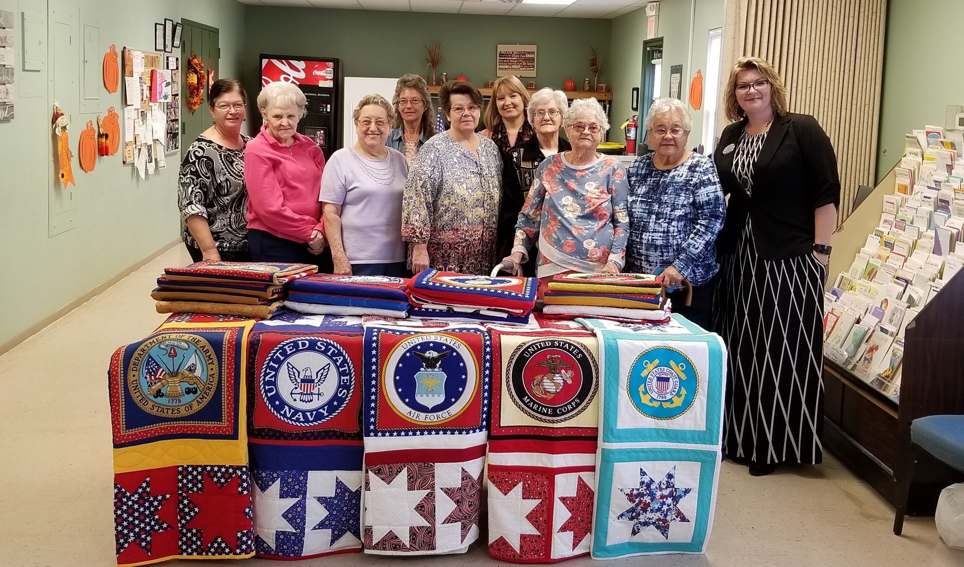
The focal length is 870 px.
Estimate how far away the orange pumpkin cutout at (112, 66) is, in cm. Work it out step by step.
Endpoints: (111, 44), (113, 93)
Real size ≈ 35.7 cm
Size in pixels = √((113 - 111)² + (93 - 44)²) = 49 px
Distance = focal length × real size / size in pixels = 870 × 35.7 / 49 = 633.9 cm
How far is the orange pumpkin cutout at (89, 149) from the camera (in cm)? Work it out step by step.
Endpoints: (88, 120), (87, 172)
Real size ≈ 35.7 cm
Size in pixels = √((88 - 87)² + (172 - 120)²) = 52 px
Distance = focal length × real size / size in pixels = 870 × 35.7 / 52 = 597.3 cm
